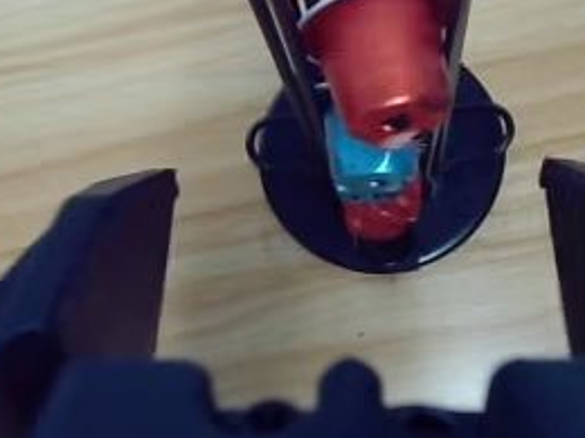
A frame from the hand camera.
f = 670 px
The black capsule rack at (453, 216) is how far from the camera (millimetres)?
Approx. 284 mm.
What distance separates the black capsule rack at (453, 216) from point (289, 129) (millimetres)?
Approx. 83 mm.
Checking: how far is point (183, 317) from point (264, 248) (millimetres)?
Approx. 47 mm.
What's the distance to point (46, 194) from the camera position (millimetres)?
Approx. 320 mm.
